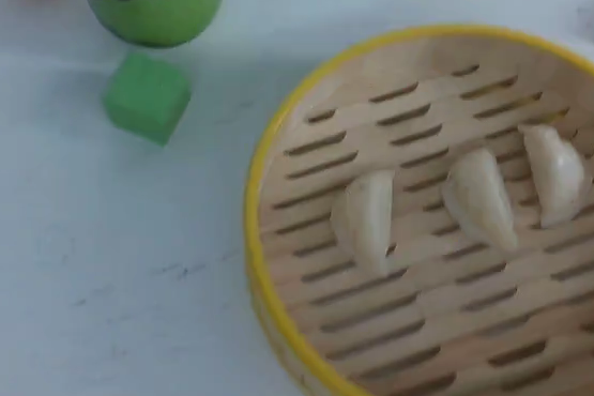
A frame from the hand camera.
> Set the gripper width for the dumpling near (360,212): how wide is it?
3.0 centimetres
> I need the length of the dumpling near (360,212).
4.7 centimetres
